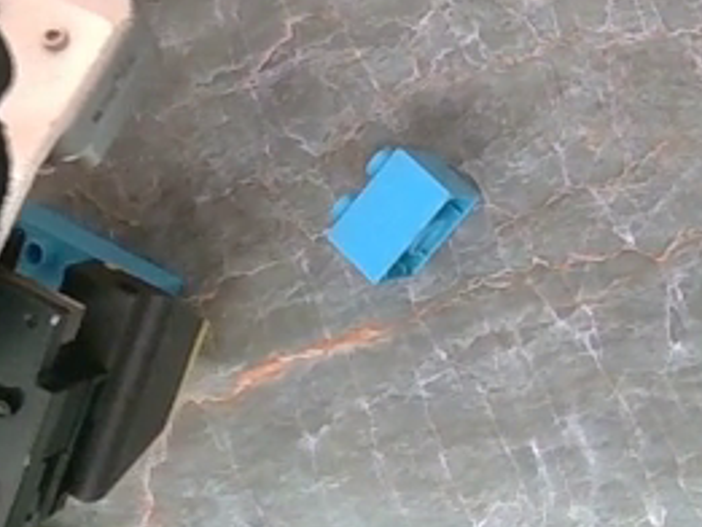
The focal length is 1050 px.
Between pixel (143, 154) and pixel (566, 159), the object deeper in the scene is pixel (143, 154).
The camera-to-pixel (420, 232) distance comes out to 27.7 cm.
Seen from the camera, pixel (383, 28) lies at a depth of 30.7 cm.
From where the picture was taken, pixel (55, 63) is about 23.2 cm away.
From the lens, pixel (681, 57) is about 27.7 cm away.
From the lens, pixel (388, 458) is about 31.4 cm away.
